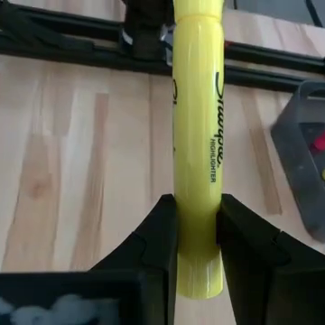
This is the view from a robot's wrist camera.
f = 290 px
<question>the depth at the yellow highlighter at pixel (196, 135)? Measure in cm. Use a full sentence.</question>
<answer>Along the camera's viewing axis, the yellow highlighter at pixel (196, 135) is 9.3 cm out.</answer>
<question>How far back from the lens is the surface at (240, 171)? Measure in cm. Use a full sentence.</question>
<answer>The surface at (240, 171) lies at roughly 37.6 cm from the camera.</answer>
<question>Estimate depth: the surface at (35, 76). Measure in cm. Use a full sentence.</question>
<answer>From where the picture was taken, the surface at (35, 76) is about 37.3 cm away.</answer>
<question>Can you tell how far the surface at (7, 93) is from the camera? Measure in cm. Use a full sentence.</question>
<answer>The surface at (7, 93) lies at roughly 35.4 cm from the camera.</answer>
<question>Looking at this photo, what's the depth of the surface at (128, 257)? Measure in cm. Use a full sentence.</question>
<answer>Seen from the camera, the surface at (128, 257) lies at a depth of 6.3 cm.</answer>
